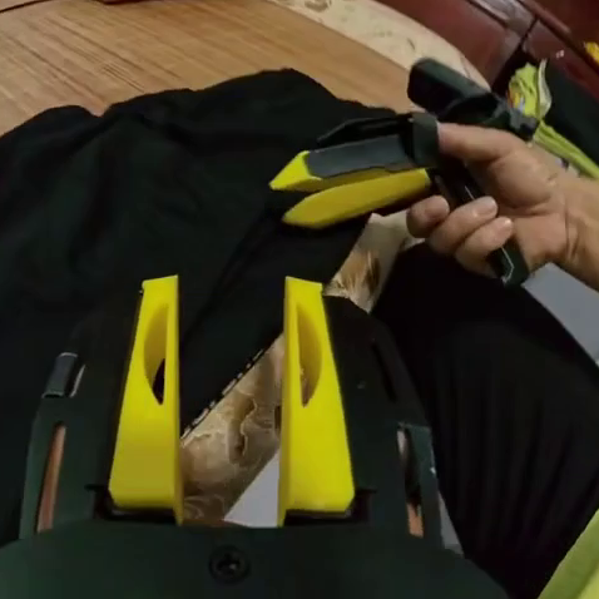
What's the distance from my viewpoint to the surface at 421,48 (millimeters)? A rough figure will do.
Answer:
753 millimetres.
Identify whichever of the surface at 312,446 and the surface at 521,350 lies farther from the camera.
Answer:
The surface at 521,350.
The surface at 352,493 and the surface at 109,120: which of them is farther from the lens?
Answer:
The surface at 109,120.
Compare the depth of the surface at 202,455 and the surface at 337,414. Which is farther?
Answer:
The surface at 202,455.
dist the surface at 109,120 to the surface at 337,414 (millimeters)? A rough figure will do.
Answer:
329 millimetres.
